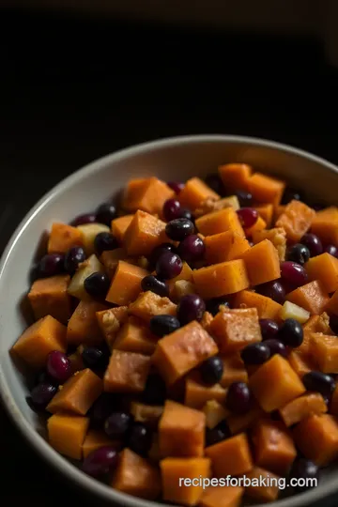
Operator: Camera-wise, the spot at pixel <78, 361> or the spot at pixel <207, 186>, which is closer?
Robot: The spot at pixel <78, 361>.
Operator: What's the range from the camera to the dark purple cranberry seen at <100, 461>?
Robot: About 14.7 in.
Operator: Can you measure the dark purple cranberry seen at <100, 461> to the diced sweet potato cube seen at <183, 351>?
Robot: About 2.2 in.
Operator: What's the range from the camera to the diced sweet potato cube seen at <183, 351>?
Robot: About 14.9 in.
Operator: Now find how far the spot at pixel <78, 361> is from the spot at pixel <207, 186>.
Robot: About 4.9 in.
